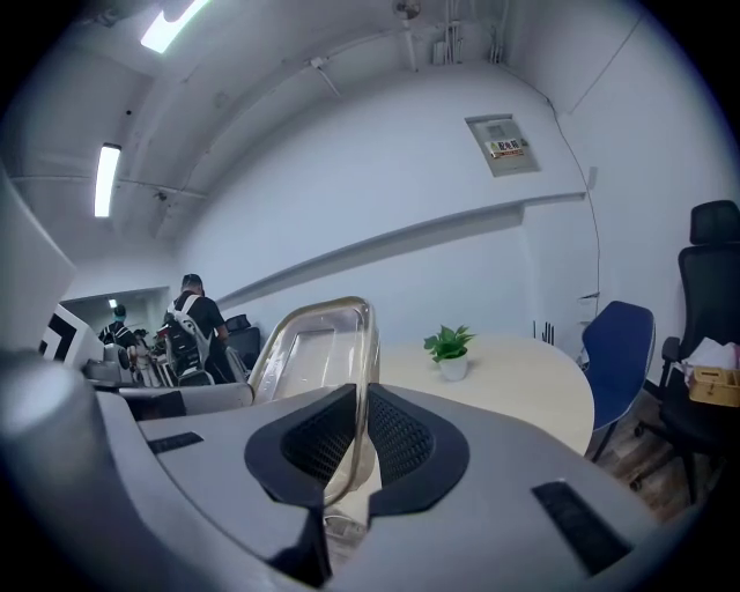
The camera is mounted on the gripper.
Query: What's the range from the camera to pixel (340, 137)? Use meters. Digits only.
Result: 1.150
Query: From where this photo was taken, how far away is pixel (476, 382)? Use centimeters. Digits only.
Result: 48.2
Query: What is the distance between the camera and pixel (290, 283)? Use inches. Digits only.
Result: 63.0
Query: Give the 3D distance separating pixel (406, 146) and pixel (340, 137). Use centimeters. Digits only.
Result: 56.8
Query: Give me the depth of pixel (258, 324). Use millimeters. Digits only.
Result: 1795
